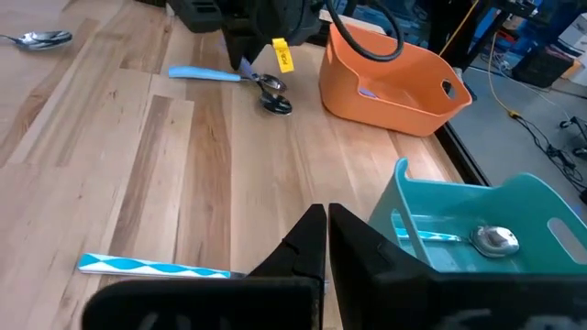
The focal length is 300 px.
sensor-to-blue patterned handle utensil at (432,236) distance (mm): 319
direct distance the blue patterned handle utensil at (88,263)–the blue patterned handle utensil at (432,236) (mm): 310
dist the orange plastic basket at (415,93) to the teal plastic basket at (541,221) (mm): 271
